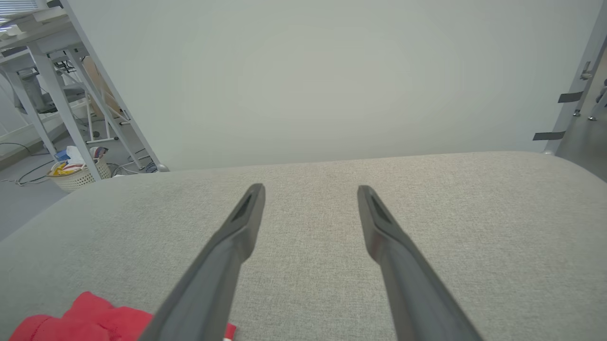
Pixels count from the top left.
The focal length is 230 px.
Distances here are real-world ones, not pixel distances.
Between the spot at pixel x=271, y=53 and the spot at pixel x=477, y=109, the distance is 48.6 centimetres.
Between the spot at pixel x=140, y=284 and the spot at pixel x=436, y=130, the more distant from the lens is the spot at pixel x=436, y=130.
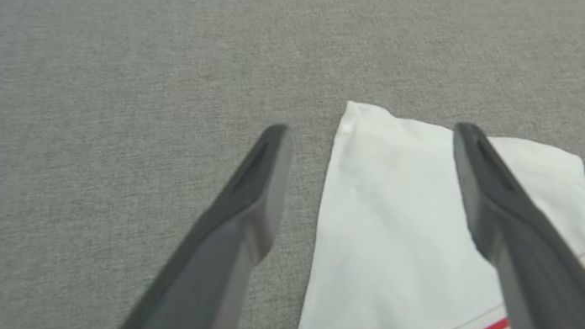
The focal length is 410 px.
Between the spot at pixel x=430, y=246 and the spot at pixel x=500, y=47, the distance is 14.7 centimetres.
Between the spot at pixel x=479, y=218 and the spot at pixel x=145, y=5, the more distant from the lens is the spot at pixel x=145, y=5.
